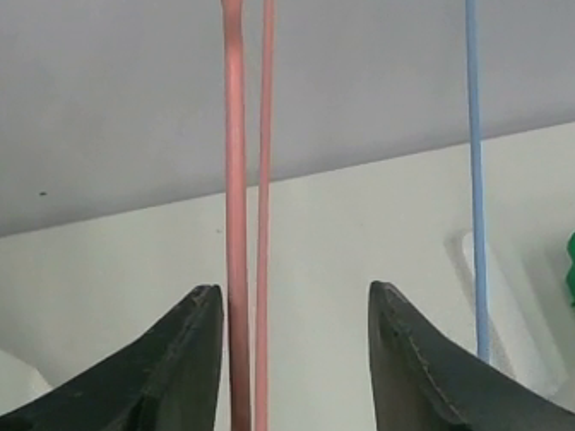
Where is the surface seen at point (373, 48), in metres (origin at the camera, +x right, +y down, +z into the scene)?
(0.076, -0.147, 0.588)

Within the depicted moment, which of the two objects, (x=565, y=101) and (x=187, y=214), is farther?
(x=565, y=101)

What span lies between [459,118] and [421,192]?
90 mm

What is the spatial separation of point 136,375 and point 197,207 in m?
0.586

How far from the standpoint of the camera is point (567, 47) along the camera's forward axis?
64.9 centimetres

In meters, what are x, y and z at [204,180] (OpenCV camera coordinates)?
(-0.084, -0.035, 0.676)

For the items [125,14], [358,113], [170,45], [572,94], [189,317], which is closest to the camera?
[189,317]

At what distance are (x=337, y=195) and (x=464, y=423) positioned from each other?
0.611 m

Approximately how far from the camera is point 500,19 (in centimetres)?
59.8

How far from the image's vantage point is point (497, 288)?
601 mm

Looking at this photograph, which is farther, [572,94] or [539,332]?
[572,94]

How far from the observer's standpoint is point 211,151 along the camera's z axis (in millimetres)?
645

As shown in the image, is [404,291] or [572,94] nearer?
[404,291]

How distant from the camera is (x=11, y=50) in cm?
49.8

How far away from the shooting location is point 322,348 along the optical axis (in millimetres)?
589

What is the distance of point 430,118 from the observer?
687mm

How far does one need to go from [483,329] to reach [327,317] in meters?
0.137

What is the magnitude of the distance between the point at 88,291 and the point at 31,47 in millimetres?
231

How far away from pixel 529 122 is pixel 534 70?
0.082m

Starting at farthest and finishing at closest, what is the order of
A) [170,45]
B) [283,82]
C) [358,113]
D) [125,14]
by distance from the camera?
[358,113] > [283,82] > [170,45] > [125,14]

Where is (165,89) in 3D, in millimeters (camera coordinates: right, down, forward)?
(-104, -107, 567)

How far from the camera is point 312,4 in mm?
531

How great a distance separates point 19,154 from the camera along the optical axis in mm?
587
